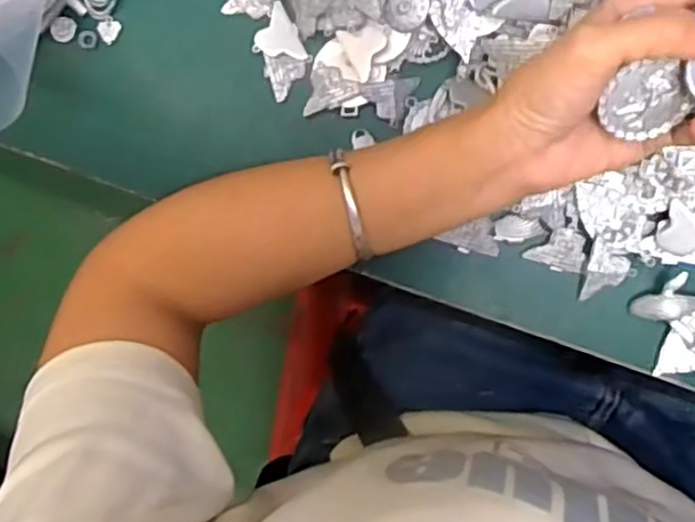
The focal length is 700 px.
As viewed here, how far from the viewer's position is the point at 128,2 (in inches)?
15.49

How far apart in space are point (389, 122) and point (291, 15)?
8.3 centimetres

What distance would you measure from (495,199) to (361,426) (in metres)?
0.231

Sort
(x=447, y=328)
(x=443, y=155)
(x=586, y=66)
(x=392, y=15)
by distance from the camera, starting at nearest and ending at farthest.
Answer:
1. (x=586, y=66)
2. (x=443, y=155)
3. (x=392, y=15)
4. (x=447, y=328)

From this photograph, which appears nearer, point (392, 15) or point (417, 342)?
point (392, 15)

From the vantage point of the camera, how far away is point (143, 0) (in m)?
0.393

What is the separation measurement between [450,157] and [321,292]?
688mm

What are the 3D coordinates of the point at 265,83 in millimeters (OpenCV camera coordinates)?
(-48, -102, 395)

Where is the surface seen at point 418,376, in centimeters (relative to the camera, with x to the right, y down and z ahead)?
(4.8, 8.1, 51.7)

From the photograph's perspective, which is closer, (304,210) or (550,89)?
(550,89)

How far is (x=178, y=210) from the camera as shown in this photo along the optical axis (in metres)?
0.350

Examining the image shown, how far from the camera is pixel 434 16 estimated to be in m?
0.366

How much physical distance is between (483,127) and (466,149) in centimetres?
1.2

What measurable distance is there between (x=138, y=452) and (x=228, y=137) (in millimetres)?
206

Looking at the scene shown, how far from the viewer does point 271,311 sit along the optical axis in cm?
95.8

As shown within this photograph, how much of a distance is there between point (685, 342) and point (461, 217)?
142mm

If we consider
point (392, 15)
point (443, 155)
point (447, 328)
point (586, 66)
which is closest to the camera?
point (586, 66)

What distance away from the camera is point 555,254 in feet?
1.290

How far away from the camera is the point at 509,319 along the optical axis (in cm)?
40.4

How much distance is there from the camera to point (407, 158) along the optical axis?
33.4cm

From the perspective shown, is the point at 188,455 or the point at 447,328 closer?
the point at 188,455

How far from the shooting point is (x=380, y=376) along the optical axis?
0.529 meters

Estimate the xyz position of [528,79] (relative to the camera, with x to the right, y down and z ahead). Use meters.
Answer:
(0.077, -0.078, 0.306)
